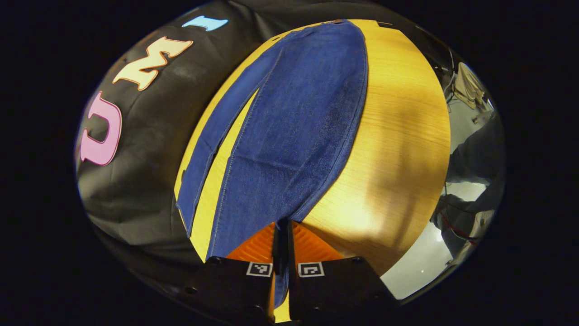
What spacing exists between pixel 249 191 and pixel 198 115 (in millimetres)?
590

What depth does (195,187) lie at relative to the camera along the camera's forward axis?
1.092 ft

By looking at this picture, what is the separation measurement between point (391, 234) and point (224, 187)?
0.253 meters

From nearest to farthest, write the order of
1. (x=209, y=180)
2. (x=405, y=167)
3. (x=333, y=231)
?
(x=405, y=167) → (x=333, y=231) → (x=209, y=180)

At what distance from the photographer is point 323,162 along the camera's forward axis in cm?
14.0

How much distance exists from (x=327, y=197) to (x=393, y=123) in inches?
4.04

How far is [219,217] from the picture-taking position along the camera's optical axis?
0.227 meters

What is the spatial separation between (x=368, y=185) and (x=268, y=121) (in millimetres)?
174

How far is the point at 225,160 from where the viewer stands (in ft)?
0.911

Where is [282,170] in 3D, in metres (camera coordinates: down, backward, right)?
(0.007, -0.170, -0.009)

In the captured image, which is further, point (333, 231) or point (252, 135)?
point (252, 135)

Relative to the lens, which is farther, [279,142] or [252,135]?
[252,135]

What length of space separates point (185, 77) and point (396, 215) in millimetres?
772

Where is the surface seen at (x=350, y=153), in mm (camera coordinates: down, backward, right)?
(-13, -127, 57)

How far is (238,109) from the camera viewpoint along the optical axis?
311 mm

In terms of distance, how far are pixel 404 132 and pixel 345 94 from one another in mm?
84

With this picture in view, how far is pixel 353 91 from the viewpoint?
0.137 metres

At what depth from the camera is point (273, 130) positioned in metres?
0.199

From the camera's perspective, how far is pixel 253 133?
0.227m

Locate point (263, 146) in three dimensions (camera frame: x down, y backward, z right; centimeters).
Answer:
(-3.1, -20.3, -3.7)

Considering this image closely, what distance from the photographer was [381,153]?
0.109 metres

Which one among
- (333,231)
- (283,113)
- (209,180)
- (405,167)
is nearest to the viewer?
(405,167)

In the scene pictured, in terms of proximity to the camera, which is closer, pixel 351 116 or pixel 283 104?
pixel 351 116
